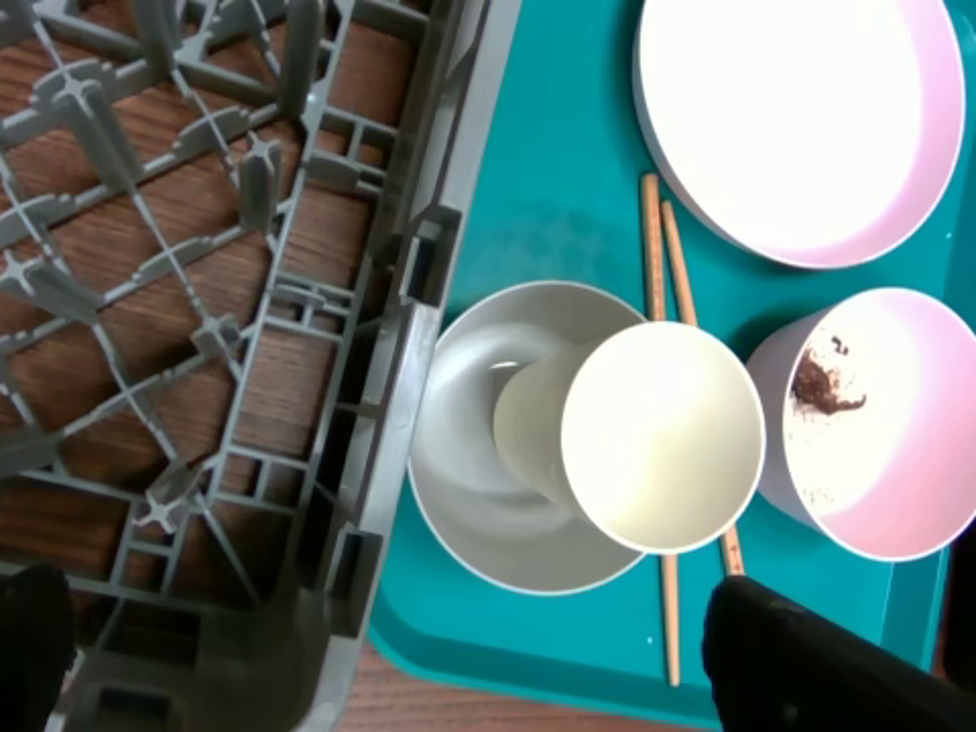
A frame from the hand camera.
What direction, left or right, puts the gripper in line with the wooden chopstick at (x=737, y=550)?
right
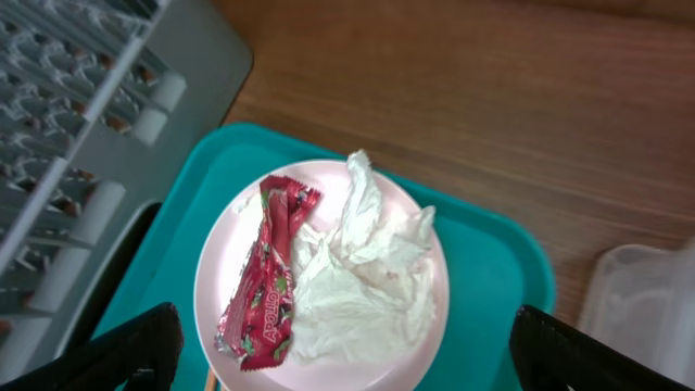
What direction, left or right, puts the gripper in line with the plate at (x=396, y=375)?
right
